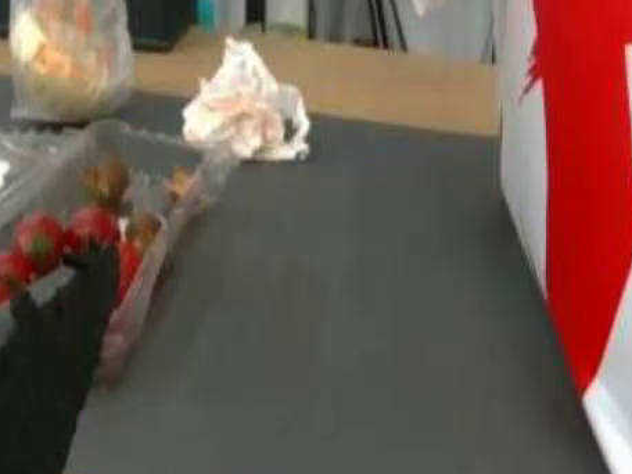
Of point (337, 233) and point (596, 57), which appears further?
point (337, 233)

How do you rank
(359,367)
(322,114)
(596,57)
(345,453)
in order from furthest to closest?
(322,114), (359,367), (345,453), (596,57)

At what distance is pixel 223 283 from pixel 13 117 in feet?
0.828

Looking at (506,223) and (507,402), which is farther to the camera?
(506,223)

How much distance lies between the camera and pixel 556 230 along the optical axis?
0.281 m

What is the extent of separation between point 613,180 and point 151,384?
20.4 cm

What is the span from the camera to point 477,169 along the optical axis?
1.776 feet

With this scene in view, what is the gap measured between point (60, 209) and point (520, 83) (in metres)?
0.276

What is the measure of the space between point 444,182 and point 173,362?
0.266 meters

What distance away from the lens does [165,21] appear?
0.762 m

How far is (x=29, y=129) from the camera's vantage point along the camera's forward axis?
534 mm

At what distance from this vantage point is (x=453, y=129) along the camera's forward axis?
61.8 cm

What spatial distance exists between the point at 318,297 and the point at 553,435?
0.451ft

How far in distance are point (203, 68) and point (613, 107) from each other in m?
0.542

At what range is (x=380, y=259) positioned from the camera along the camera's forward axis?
41.1 cm

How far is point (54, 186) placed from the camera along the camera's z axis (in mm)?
417

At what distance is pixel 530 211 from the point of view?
12.39 inches

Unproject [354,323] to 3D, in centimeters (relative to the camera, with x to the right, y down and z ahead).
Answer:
(2.1, 3.4, 35.6)

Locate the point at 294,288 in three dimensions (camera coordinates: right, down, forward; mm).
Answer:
(-11, 22, 377)

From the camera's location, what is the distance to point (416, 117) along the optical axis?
0.635 metres

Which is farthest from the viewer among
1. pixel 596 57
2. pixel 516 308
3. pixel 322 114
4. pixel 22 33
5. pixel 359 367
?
pixel 322 114

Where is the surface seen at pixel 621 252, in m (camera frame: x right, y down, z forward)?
(0.113, 0.004, 0.243)

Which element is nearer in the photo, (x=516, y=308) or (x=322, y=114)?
(x=516, y=308)
